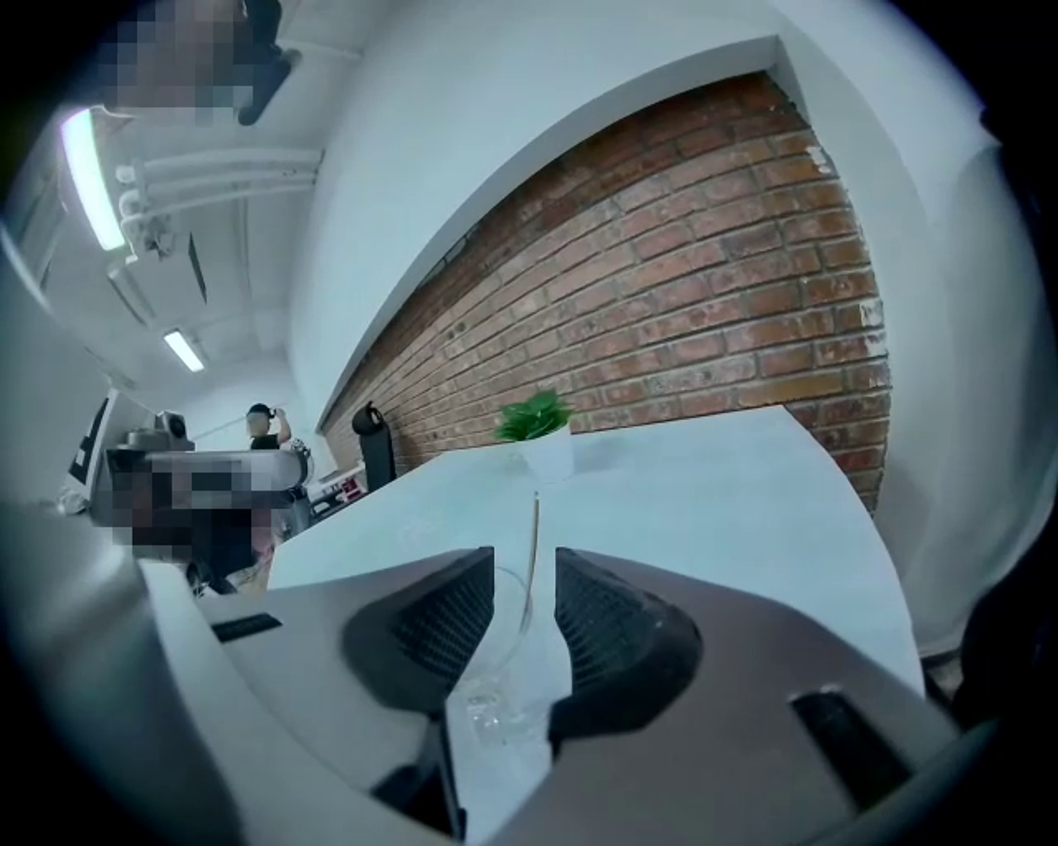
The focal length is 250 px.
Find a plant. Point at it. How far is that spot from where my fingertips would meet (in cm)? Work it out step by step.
Where the fingertips would meet: pixel (511, 545), depth ≈ 10.7 cm
Plant: pixel (541, 415), depth ≈ 43.7 cm
Forward = object depth - fingertip depth = 43.7 - 10.7 = 33.0 cm
Right of the fingertips ≈ 3.1 cm
Down from the fingertips ≈ -7.4 cm
Distance = √(forward² + right² + down²) = √(33.0² + 3.1² + (-7.4)²) = 34.0 cm
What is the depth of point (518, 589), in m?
0.249
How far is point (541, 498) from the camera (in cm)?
42.6
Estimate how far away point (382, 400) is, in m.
1.419
